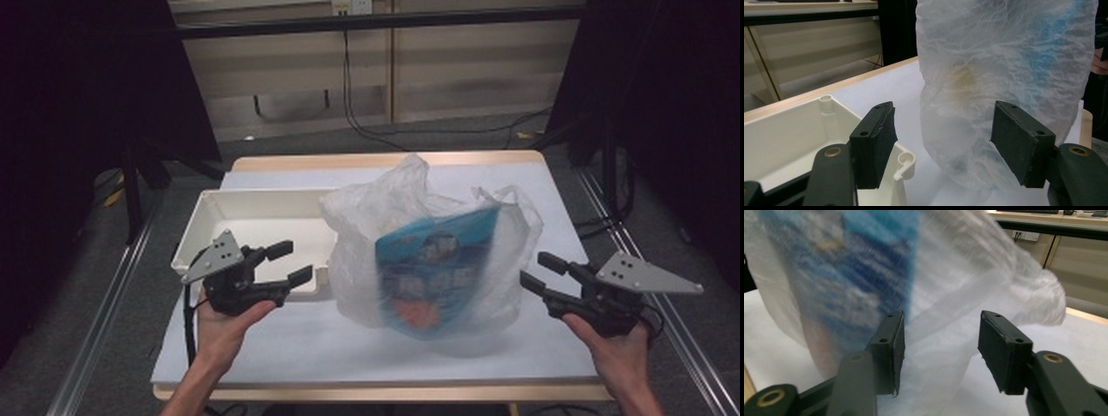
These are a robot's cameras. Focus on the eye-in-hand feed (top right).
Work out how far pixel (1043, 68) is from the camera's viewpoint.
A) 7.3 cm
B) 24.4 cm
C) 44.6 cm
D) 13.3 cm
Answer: D
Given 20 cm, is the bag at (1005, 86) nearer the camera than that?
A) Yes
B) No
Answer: A
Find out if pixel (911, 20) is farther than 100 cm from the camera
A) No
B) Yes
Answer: B
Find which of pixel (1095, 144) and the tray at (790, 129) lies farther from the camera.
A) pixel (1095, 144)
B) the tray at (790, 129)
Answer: A
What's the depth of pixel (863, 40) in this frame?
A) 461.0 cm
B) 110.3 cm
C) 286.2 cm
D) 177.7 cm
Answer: D
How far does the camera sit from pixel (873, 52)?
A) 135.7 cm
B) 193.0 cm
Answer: B
